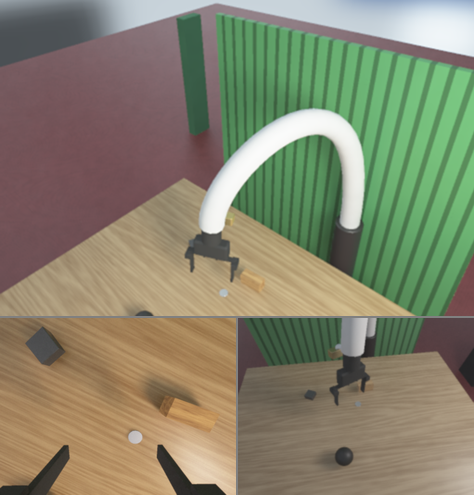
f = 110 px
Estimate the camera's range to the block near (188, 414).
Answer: 150mm
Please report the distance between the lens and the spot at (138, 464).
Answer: 206mm
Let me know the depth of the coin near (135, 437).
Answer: 194mm
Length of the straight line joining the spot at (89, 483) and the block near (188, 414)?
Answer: 215mm
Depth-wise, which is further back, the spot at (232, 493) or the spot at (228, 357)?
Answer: the spot at (232, 493)
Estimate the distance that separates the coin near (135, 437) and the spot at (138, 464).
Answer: 55mm
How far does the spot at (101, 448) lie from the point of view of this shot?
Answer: 203mm
